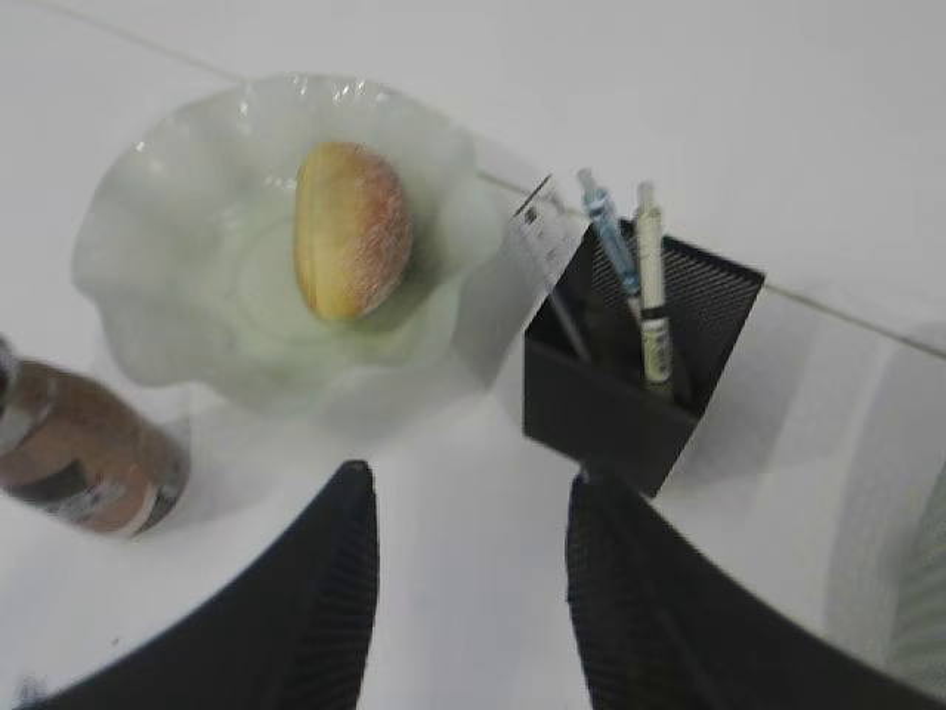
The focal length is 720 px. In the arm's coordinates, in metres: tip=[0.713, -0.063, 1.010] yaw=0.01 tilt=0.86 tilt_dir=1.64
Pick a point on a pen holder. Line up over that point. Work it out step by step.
Pen holder: pixel (589, 410)
Spot straight below the gripper: (493, 594)
Gap right in the picture: about 0.042 m
Gap up in the picture: about 0.066 m
Picture right, in the arm's axes = (cos(yaw), sin(yaw)) = (cos(0.01), sin(0.01)) = (1.000, 0.010)
Picture up, in the arm's axes = (-sin(yaw), cos(yaw)) = (-0.010, 1.000)
Move = gap right * picture right + gap up * picture up = 0.042 * (1.000, 0.010) + 0.066 * (-0.010, 1.000) = (0.041, 0.066) m
Target = tip + move = (0.713, -0.063) + (0.041, 0.066) = (0.754, 0.003) m
Distance to move = sqrt(0.041^2 + 0.066^2) = 0.078 m
Lined up before moving (within 0.02 m)? 0.078 >= 0.02, so no
